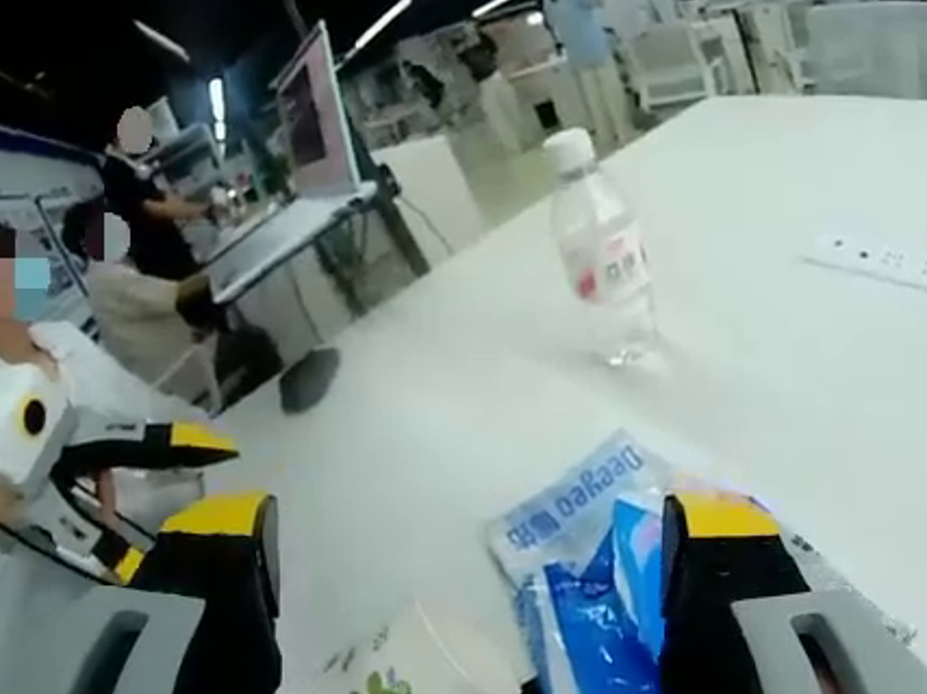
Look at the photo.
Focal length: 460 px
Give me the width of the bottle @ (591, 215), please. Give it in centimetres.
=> I'd put it at 5.4 centimetres.
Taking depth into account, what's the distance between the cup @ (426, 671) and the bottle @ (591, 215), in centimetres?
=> It's about 26.4 centimetres.
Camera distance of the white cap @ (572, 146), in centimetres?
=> Roughly 26.6 centimetres.
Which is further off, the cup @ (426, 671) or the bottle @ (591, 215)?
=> The bottle is the more distant one.
